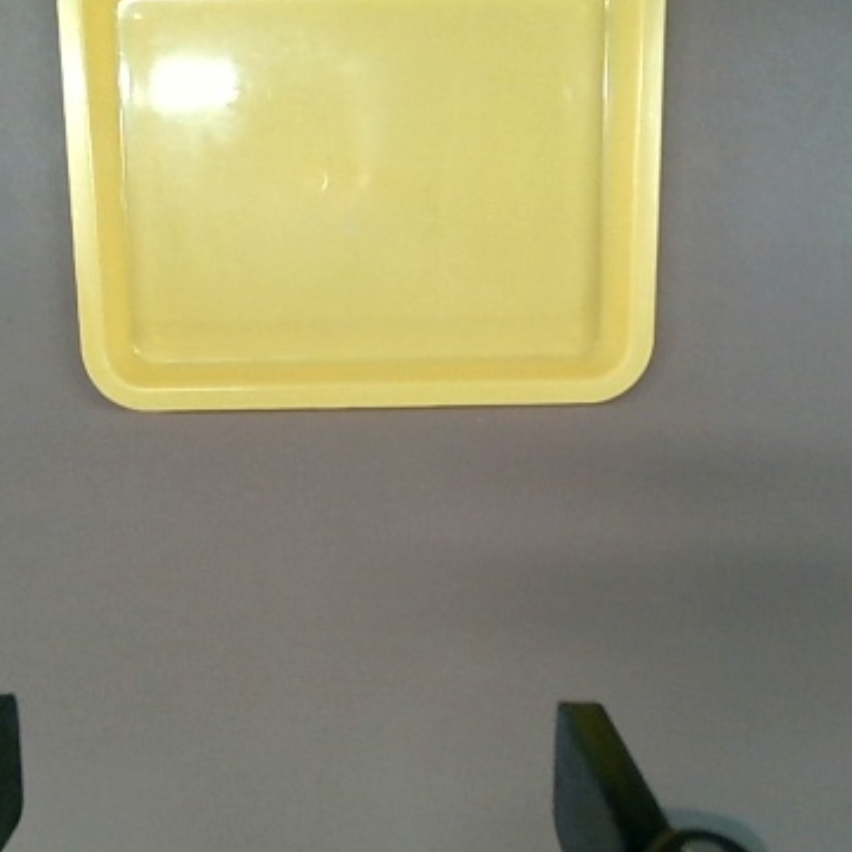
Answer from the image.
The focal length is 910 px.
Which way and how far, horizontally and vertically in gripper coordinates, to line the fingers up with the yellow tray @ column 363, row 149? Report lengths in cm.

The gripper should go 1.9 centimeters to the right and 15.7 centimeters up.

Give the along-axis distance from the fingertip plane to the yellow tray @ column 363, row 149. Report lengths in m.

The yellow tray @ column 363, row 149 is 0.397 meters ahead.

